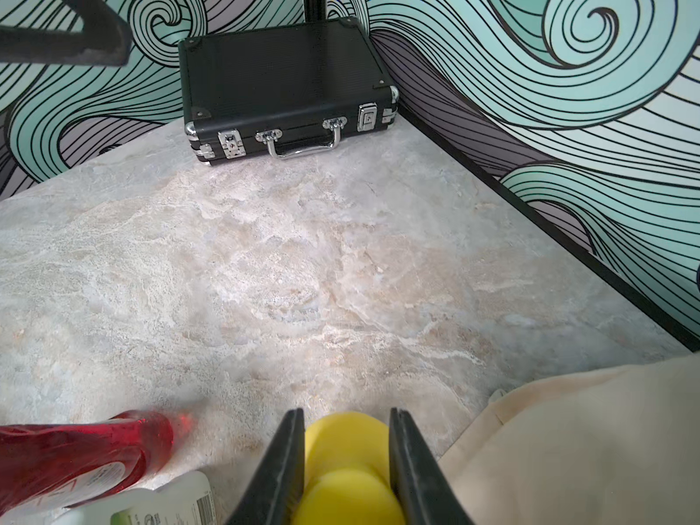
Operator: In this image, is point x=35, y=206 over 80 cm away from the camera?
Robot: no
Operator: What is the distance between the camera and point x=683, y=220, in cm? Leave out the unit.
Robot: 33
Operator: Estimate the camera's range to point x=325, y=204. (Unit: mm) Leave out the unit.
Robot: 412
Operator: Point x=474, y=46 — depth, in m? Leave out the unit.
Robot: 0.40
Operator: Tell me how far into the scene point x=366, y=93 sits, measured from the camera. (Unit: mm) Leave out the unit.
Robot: 421
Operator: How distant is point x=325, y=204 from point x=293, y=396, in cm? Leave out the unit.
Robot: 23
